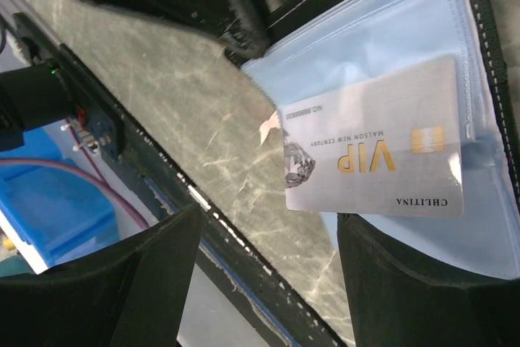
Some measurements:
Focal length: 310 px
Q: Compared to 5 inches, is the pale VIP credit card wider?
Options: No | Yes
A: No
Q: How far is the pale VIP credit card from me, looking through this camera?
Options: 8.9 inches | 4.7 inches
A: 4.7 inches
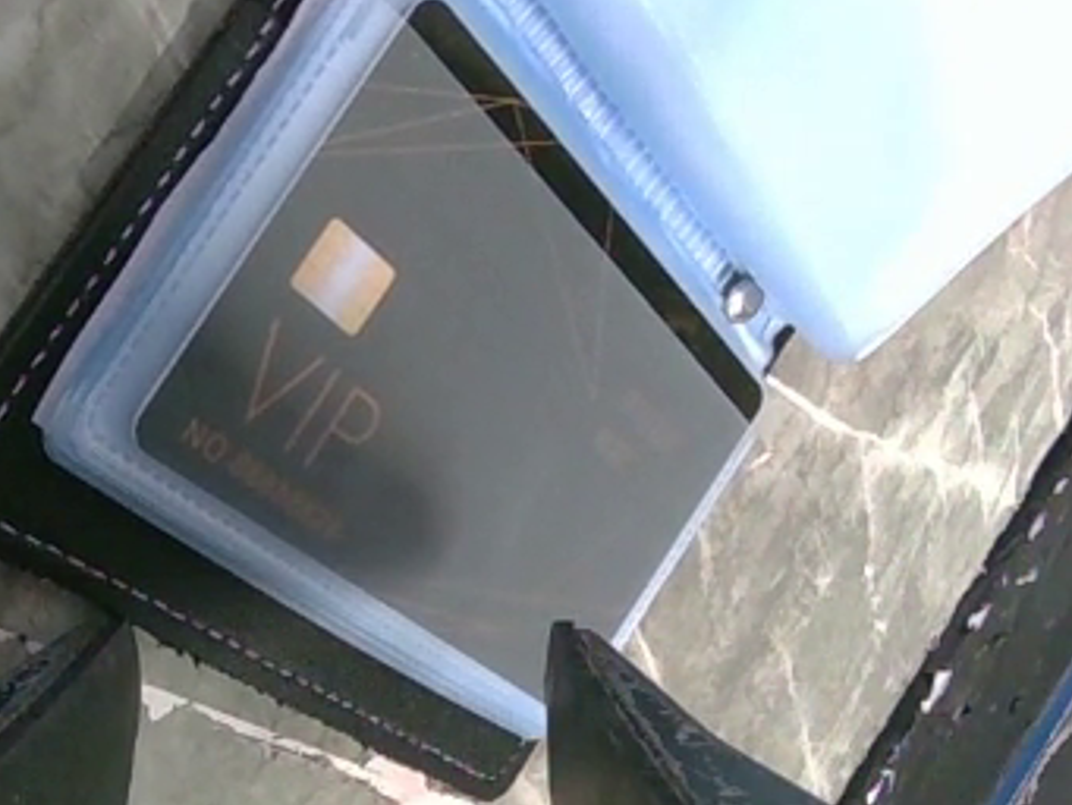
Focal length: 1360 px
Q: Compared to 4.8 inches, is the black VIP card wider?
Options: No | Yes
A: No
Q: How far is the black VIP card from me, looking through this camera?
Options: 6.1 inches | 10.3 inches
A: 6.1 inches
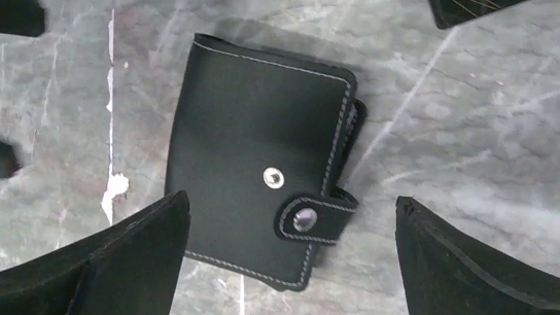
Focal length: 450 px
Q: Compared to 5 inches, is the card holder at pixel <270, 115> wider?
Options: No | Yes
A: No
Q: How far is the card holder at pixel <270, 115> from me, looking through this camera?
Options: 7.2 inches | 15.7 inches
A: 7.2 inches
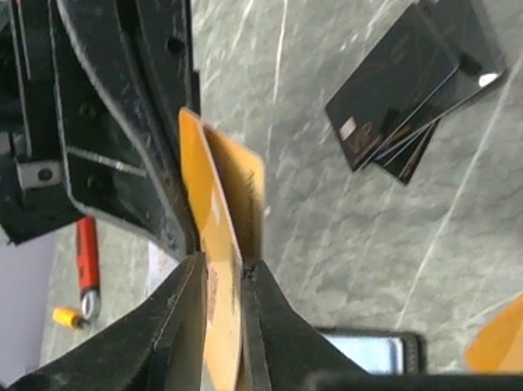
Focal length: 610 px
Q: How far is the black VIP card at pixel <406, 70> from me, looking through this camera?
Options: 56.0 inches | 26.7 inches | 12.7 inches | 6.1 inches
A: 12.7 inches
